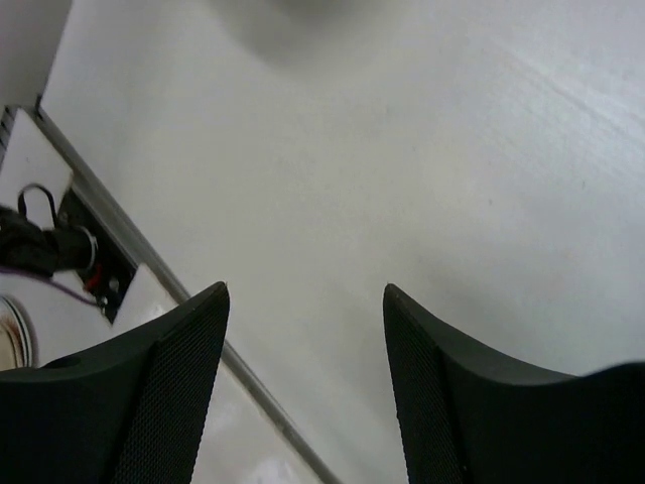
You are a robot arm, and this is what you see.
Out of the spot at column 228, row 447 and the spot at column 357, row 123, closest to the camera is the spot at column 357, row 123.
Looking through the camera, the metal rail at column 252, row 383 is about 44.2cm away.
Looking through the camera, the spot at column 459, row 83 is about 31.2cm away.
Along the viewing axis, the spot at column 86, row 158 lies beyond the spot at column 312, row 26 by 20.4cm.
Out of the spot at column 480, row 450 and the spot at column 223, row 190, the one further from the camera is the spot at column 223, row 190.
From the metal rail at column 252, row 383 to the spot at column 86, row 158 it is 41.6cm.
